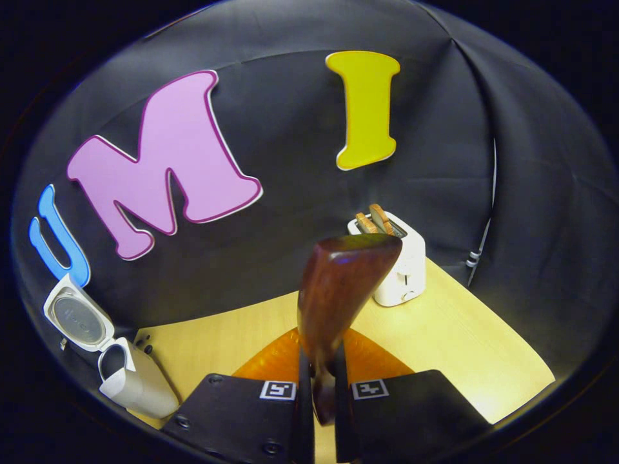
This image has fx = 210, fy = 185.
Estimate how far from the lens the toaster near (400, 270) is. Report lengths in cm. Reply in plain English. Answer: The camera is separated from the toaster near (400, 270) by 35.0 cm.
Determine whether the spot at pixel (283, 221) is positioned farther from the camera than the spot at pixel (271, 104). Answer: Yes.
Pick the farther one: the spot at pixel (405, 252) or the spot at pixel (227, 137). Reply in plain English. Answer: In this photo, of the spot at pixel (405, 252) and the spot at pixel (227, 137), the more distant one is the spot at pixel (405, 252).
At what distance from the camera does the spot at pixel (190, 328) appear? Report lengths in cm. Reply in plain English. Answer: From the viewpoint of this photo, the spot at pixel (190, 328) is 51.5 cm away.
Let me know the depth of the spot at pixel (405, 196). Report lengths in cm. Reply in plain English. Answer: From the lens, the spot at pixel (405, 196) is about 48.5 cm away.
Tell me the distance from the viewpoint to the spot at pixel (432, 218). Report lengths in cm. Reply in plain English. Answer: From the viewpoint of this photo, the spot at pixel (432, 218) is 50.3 cm away.
